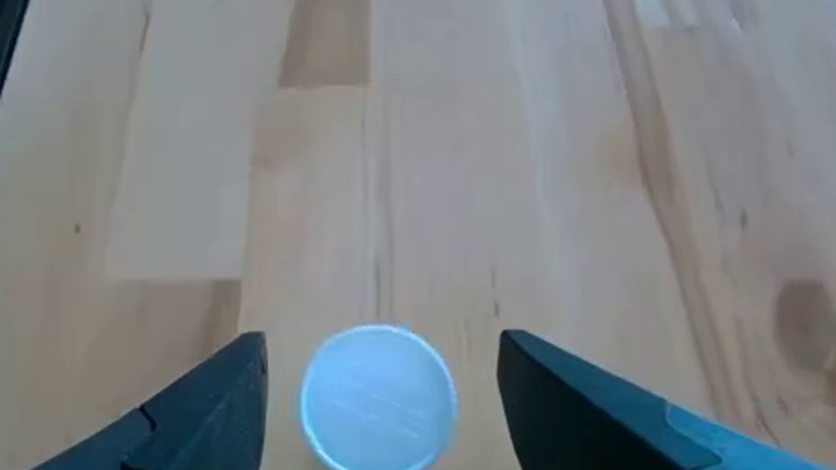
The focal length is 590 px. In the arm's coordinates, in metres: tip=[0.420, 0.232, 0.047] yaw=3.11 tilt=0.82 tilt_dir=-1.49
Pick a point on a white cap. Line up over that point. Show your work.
White cap: at (379, 401)
Spot straight below the gripper: (394, 354)
Gap right in the image ≈ -0.003 m
Gap up in the image ≈ -0.009 m
Image right, in the arm's axes = (cos(yaw), sin(yaw)) = (cos(3.11), sin(3.11)) = (-1.000, 0.032)
Image up, in the arm's axes = (-sin(yaw), cos(yaw)) = (-0.032, -1.000)
Move = gap right × image right + gap up × image up = -0.003 × (-1.000, 0.032) + (-0.009) × (-0.032, -1.000) = (0.003, 0.009) m
Target = tip + move = (0.420, 0.232) + (0.003, 0.009) = (0.423, 0.241) m
Distance to move = √(0.003² + 0.009²) = 0.009 m
Lined up before moving (within 0.02 m)? 0.009 < 0.02, so yes
